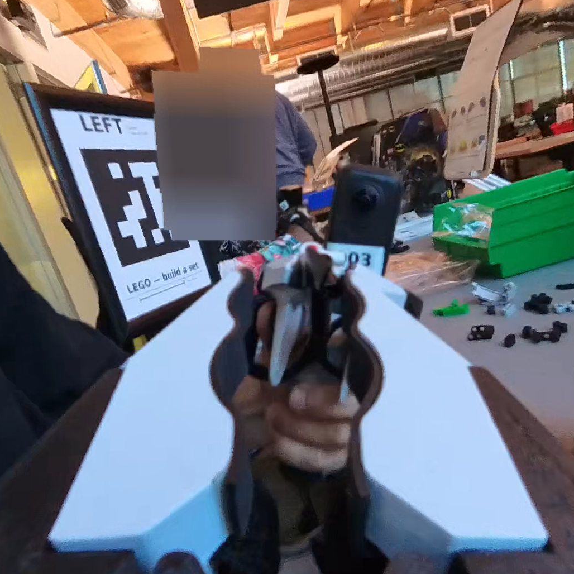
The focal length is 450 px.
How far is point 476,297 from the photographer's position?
0.58 meters

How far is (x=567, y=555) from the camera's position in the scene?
0.06 m

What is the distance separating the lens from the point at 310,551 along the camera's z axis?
24.3 cm

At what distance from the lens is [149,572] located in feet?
0.20

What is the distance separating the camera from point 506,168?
466.6cm

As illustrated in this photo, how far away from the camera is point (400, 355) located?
0.10 metres

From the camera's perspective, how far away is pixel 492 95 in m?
1.20

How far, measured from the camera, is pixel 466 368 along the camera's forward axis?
9.1 cm

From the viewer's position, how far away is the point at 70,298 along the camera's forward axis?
10.470ft
